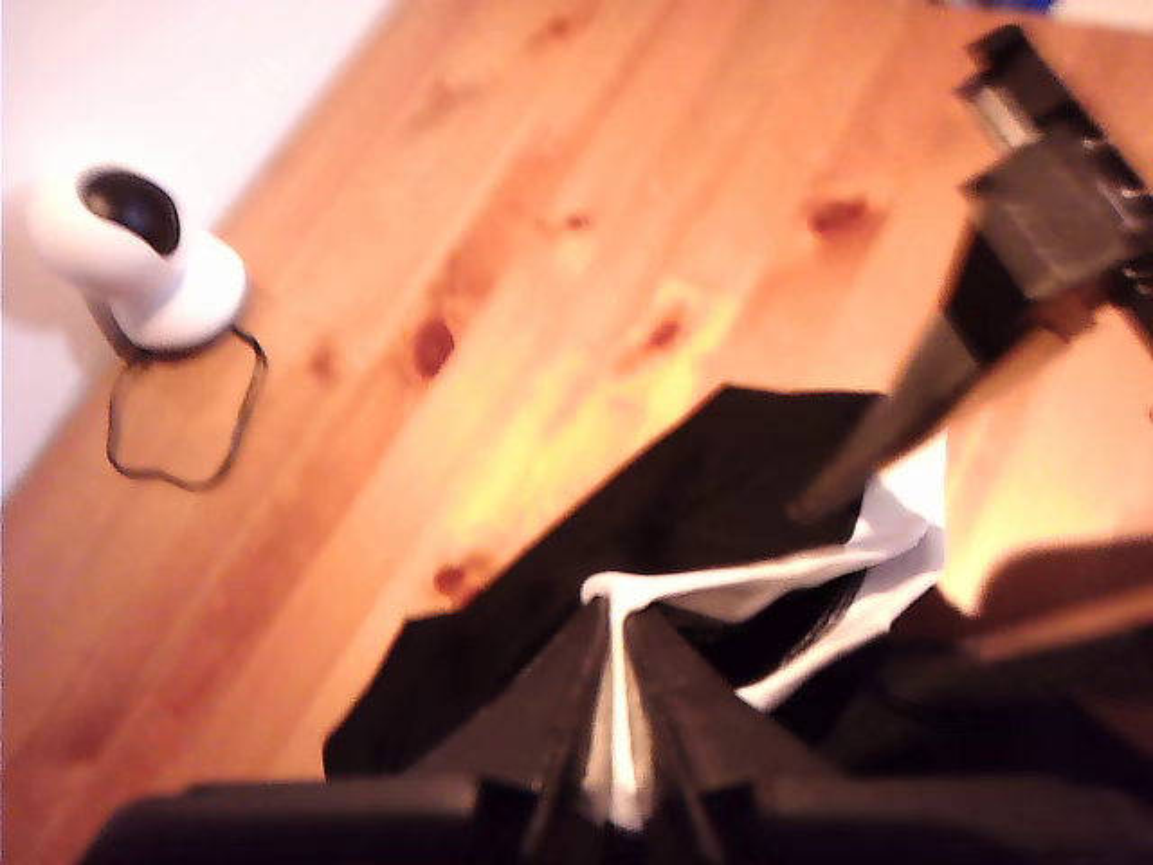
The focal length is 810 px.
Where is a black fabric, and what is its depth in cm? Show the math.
Pixel: (698, 503)
Edge pixels: (375, 676), (847, 431)
Span in the image = sqrt((847 - 375)^2 + (676 - 431)^2) = 532 px
Physical span: about 23.6 cm
Distance = focal length * physical span / span in the image = 810 * 23.6 / 532 = 35.9 cm
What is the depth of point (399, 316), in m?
0.487
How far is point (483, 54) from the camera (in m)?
0.566
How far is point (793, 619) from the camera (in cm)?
31.7
